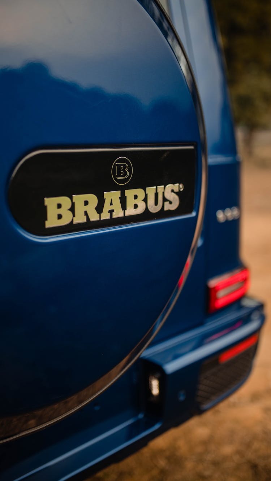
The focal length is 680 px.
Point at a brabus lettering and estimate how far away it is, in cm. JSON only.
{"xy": [111, 205], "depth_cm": 128.5}
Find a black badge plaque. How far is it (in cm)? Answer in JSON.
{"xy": [101, 187], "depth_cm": 125.9}
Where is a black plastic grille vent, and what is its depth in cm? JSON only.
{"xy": [222, 376], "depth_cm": 180.5}
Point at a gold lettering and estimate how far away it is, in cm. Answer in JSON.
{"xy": [57, 211], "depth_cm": 121.3}
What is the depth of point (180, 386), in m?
1.622
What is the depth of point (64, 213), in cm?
122.2
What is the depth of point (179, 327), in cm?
169.8
